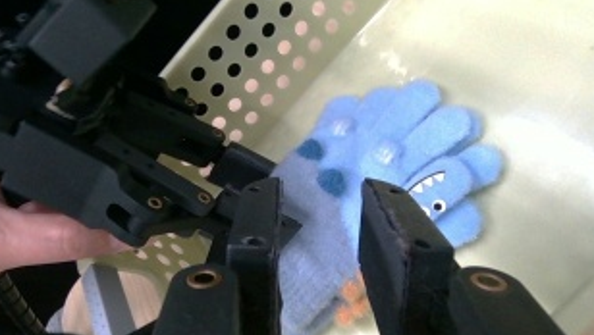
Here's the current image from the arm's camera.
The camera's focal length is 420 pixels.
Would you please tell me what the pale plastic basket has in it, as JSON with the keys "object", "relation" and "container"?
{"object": "blue knitted gloves", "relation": "in", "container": "pale plastic basket"}
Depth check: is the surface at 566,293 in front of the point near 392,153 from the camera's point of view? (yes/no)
yes
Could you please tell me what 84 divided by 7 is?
It is 12.
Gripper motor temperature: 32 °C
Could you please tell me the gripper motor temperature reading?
The gripper motor temperature is 32 °C.
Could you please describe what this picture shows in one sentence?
A black robotic gripper is positioned over fuzzy blue knitted gloves with a cartoon face design, lying in a pale plastic basket with round holes in its side.
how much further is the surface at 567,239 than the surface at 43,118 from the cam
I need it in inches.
1.1 in
